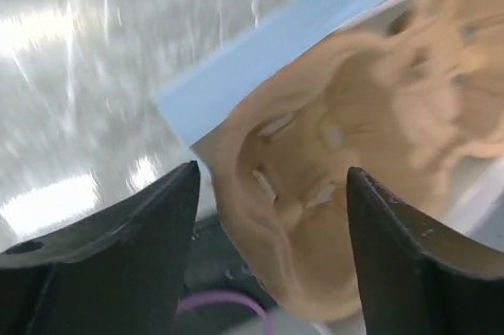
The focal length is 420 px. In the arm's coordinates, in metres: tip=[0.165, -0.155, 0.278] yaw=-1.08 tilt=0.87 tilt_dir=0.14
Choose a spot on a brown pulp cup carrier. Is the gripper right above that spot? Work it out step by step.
Brown pulp cup carrier: at (428, 90)
Going straight down, the gripper lands at: (243, 155)
Error right in the image ≈ 0.086 m
Error up in the image ≈ 0.029 m
Image right, in the arm's axes = (cos(yaw), sin(yaw)) = (cos(-1.08), sin(-1.08)) = (0.471, -0.882)
Image up, in the arm's axes = (-sin(yaw), cos(yaw)) = (0.882, 0.471)
Move = error right × image right + error up × image up = 0.086 × (0.471, -0.882) + 0.029 × (0.882, 0.471) = (0.066, -0.062) m
Goal = tip + move = (0.165, -0.155) + (0.066, -0.062) = (0.231, -0.217) m
Distance to move = √(0.066² + (-0.062)²) = 0.091 m
Lined up (within 0.02 m)? 0.091 ≥ 0.02, so no
